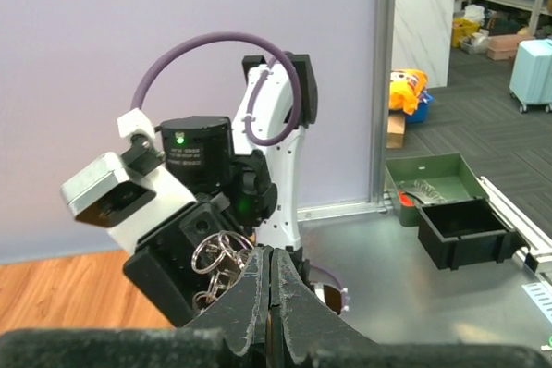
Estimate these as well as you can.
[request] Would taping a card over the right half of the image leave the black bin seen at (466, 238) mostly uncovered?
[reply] no
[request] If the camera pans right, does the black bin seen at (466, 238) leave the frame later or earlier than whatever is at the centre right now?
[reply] later
